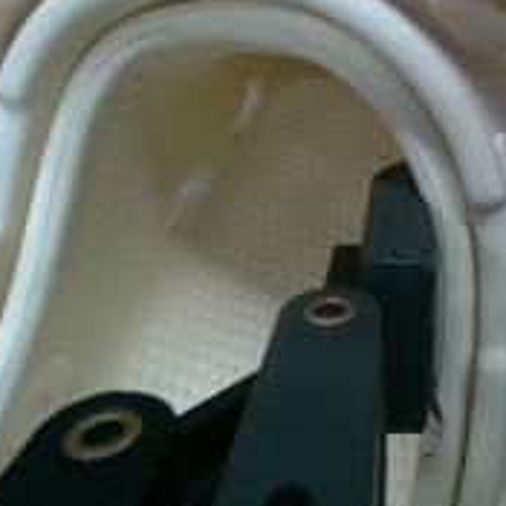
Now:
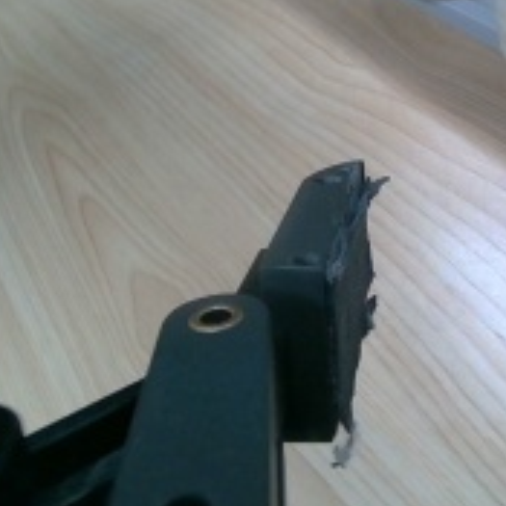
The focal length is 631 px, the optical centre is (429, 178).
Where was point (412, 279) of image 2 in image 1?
out of view
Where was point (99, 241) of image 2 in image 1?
out of view
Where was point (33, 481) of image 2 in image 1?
on the gripper
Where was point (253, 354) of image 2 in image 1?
on the gripper
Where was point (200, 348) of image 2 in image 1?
on the gripper
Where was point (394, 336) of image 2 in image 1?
out of view
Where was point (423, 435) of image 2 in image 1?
out of view
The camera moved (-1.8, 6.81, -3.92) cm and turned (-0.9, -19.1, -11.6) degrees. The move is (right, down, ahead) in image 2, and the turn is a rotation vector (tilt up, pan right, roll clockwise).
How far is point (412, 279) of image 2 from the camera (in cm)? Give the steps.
Same point in image 1: out of view, so can't triangulate
Depth ~ 22.2 cm
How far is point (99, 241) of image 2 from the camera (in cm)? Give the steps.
Same point in image 1: out of view, so can't triangulate
Depth ~ 26.9 cm
